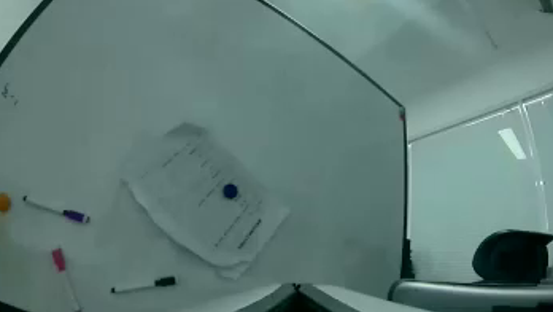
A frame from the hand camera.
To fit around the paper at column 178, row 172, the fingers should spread 21 centimeters.
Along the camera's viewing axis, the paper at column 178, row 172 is 46 centimeters out.
